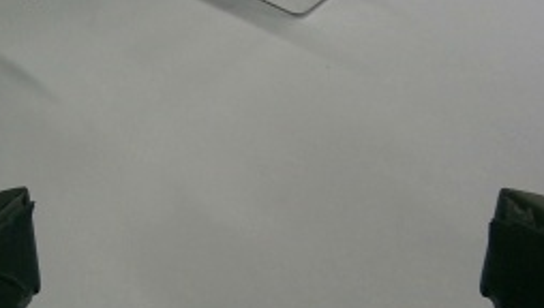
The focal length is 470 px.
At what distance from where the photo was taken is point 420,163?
9.22 inches

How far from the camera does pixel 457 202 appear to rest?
0.221 meters

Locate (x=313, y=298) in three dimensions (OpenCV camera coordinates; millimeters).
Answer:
(17, 59, 191)

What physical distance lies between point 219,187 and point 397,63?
129mm

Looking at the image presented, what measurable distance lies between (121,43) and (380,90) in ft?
0.528

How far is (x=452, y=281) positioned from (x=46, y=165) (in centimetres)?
20.0

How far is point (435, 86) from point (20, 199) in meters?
0.233

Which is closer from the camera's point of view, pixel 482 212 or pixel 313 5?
pixel 482 212

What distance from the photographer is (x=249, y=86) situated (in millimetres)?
267

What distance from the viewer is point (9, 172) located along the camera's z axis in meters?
0.229

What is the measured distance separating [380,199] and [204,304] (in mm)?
93

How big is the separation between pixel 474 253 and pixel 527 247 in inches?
5.32

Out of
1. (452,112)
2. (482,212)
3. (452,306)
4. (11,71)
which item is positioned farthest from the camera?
(11,71)

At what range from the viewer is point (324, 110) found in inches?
10.08

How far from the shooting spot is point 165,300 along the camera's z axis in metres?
0.189

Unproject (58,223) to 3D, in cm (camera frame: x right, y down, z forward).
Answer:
(-10.2, 3.3, 21.1)

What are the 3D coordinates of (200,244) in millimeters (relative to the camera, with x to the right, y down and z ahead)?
(-32, 41, 205)

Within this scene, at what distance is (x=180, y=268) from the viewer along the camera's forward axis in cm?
19.8

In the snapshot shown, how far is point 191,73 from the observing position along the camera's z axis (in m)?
0.275

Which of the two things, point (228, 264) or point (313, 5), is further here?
point (313, 5)

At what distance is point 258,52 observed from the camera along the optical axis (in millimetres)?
285

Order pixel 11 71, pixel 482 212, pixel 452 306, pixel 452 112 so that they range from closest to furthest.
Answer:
pixel 452 306
pixel 482 212
pixel 452 112
pixel 11 71

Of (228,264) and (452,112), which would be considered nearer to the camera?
(228,264)
